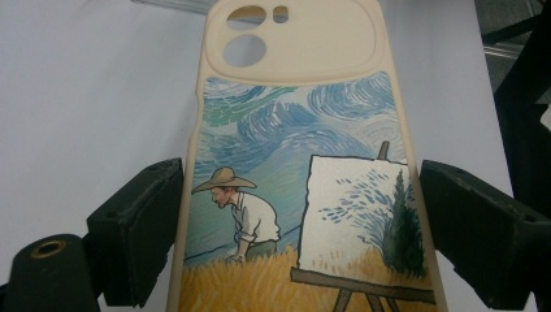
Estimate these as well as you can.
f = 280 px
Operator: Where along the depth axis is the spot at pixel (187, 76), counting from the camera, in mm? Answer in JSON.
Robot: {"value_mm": 255}
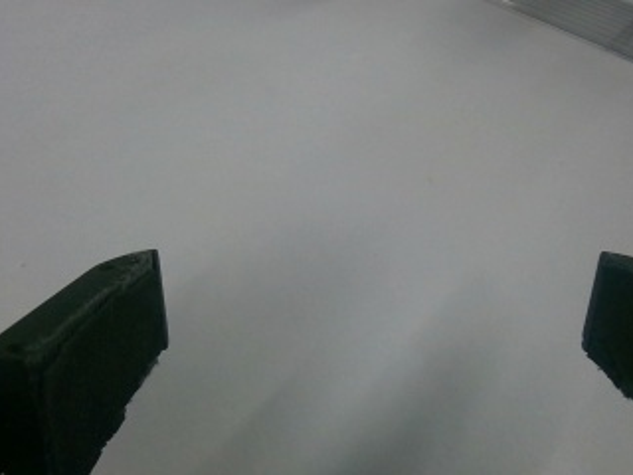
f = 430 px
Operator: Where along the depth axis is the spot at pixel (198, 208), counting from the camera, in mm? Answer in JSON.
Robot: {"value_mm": 180}
